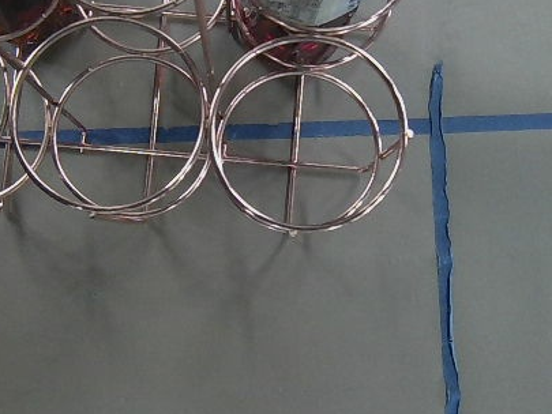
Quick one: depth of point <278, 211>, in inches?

15.2 inches

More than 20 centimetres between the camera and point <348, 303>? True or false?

true

